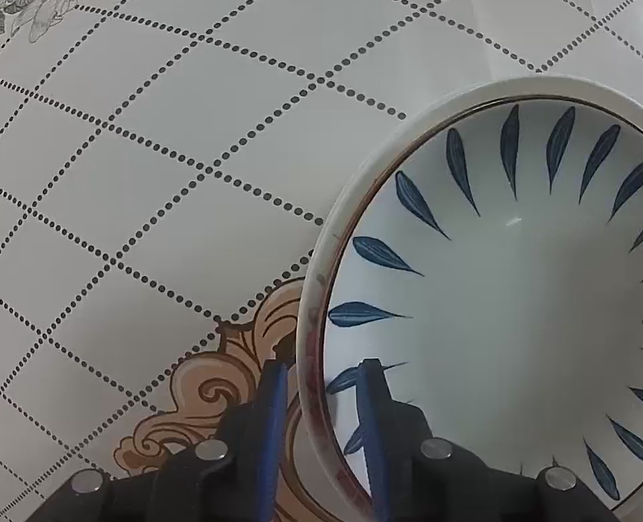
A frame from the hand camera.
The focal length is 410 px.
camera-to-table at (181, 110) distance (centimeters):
17
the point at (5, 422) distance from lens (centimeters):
18
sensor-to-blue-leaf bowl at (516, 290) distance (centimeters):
15
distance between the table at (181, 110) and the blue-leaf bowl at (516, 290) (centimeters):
16
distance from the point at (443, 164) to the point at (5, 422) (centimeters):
27
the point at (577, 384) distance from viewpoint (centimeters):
15
